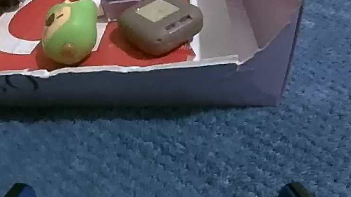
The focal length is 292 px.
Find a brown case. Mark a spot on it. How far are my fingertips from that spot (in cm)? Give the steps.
Where the fingertips would meet: at (158, 182), depth ≈ 12.9 cm
Brown case: at (160, 24), depth ≈ 17.9 cm
Ahead = object depth - fingertip depth = 17.9 - 12.9 = 5.0 cm
Right of the fingertips ≈ 0.2 cm
Down from the fingertips ≈ -8.5 cm
Total distance = sqrt(ahead^2 + right^2 + down^2) = sqrt(5.0^2 + 0.2^2 + (-8.5)^2) = 9.9 cm
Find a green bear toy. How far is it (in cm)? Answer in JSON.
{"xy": [68, 30], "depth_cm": 17.1}
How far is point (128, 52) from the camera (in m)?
0.19
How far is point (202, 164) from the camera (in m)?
0.14
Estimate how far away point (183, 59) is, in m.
0.18
